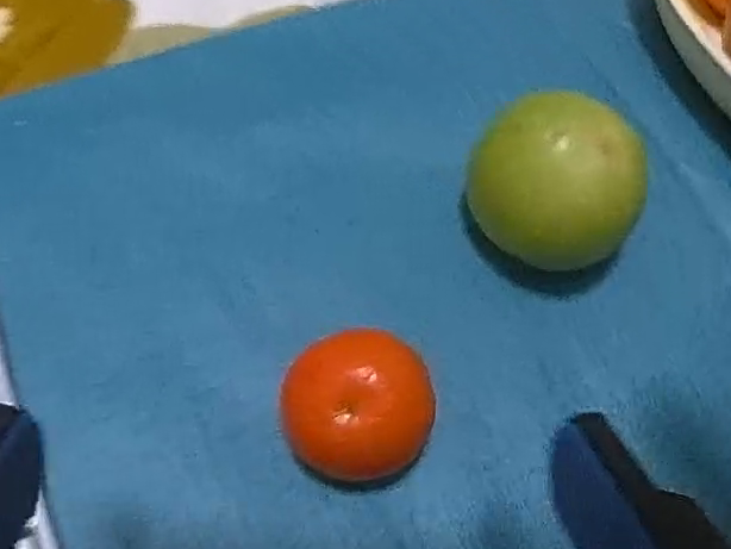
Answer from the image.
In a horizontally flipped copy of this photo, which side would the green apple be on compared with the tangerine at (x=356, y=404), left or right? left
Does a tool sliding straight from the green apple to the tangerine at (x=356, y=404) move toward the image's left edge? yes
